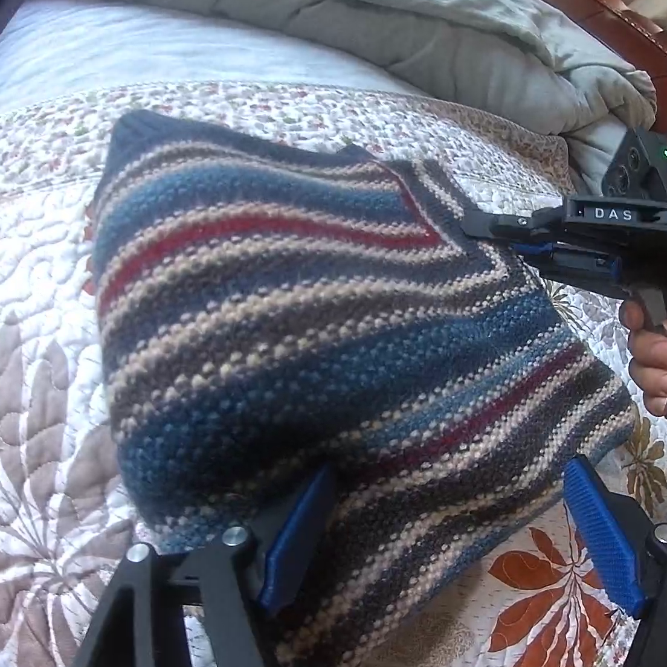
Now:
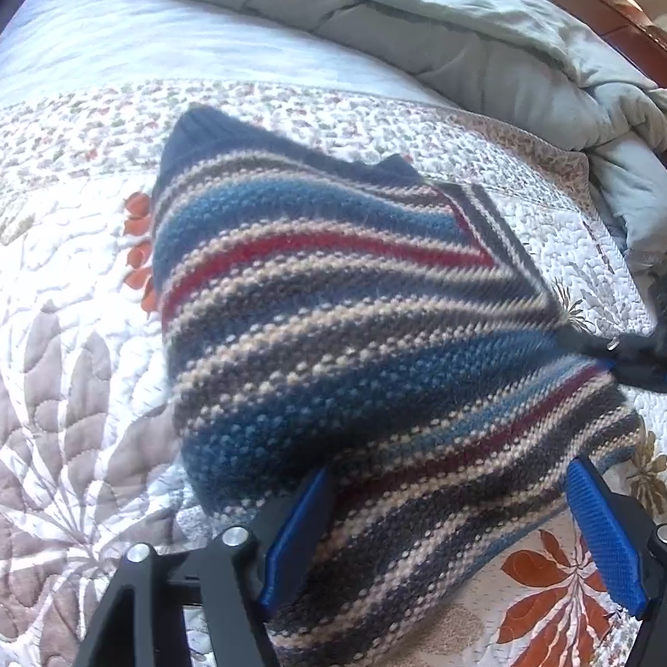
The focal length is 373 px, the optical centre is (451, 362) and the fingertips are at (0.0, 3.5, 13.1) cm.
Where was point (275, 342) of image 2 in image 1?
[205, 331]
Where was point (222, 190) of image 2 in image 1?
[142, 189]
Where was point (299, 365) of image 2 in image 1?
[233, 356]
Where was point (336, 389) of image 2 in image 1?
[275, 382]
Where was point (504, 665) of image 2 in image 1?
out of view
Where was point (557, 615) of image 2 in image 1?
[554, 618]
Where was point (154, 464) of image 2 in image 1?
[112, 475]
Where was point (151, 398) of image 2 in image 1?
[104, 405]
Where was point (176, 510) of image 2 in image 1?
[135, 522]
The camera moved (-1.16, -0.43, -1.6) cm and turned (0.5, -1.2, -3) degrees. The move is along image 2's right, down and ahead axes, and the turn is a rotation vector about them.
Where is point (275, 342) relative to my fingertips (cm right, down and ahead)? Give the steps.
In image 1: (205, 331)
Lens distortion: too large to triangulate
Estimated depth ≈ 11.0 cm
Right of the camera ≈ -5.7 cm
Down from the camera ≈ -0.6 cm
Offset = (right, down, depth) - fingertips = (-5.7, -0.6, 11.0) - (0.0, 3.5, 13.1) = (-5.7, -4.1, -2.1) cm
Would the fingertips close on that exact spot? no
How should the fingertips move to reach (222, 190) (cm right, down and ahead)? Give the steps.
In image 1: (142, 189)
Lens distortion: too large to triangulate
Estimated depth ≈ 11.9 cm
Right of the camera ≈ -9.4 cm
Down from the camera ≈ -7.0 cm
Offset = (right, down, depth) - fingertips = (-9.4, -7.0, 11.9) - (0.0, 3.5, 13.1) = (-9.4, -10.5, -1.2) cm
Would the fingertips close on that exact spot? no
